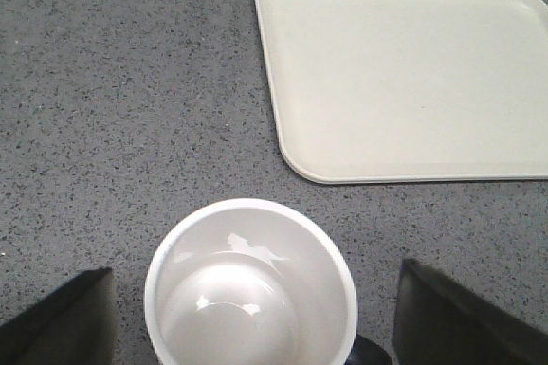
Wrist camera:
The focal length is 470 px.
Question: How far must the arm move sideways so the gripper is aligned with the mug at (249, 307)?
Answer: 0.2 cm to the left

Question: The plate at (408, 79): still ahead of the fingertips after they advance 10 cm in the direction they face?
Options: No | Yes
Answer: Yes

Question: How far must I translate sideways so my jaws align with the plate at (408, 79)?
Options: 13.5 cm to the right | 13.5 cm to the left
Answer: 13.5 cm to the right

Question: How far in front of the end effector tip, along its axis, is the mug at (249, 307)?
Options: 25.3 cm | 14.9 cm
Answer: 14.9 cm

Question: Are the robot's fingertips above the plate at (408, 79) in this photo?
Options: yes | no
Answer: no

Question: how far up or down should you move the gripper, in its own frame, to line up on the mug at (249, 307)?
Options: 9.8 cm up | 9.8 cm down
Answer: 9.8 cm down

